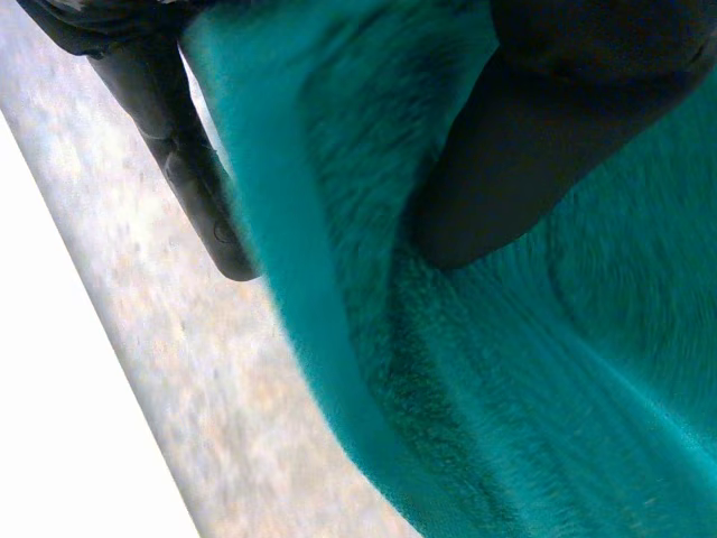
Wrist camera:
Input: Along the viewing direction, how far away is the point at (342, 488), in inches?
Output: 25.4 in
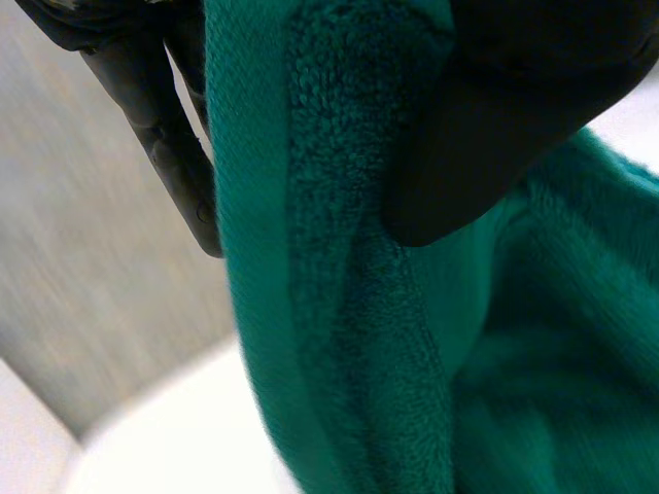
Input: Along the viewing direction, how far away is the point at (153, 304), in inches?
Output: 23.8 in
